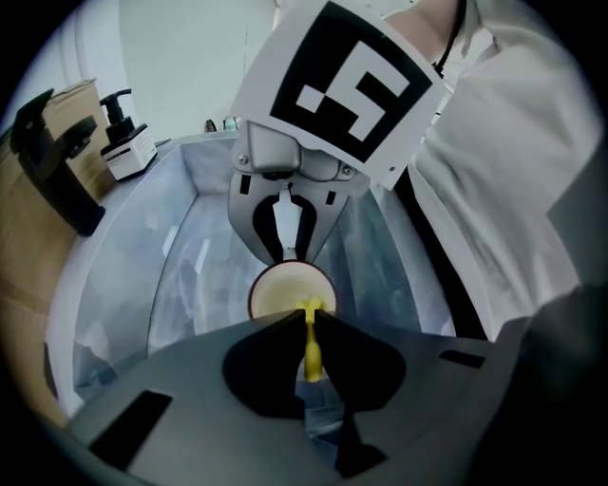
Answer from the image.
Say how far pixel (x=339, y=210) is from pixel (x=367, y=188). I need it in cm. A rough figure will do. Estimated: 3 cm.
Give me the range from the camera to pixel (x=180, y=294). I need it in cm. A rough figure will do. I'd say 18 cm.
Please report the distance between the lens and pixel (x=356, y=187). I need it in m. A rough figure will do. Somewhere near 0.12 m.
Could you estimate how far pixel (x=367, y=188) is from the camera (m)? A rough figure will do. Its depth is about 0.12 m.
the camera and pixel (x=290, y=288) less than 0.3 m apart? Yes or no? yes
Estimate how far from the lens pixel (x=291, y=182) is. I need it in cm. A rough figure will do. 12 cm from the camera.
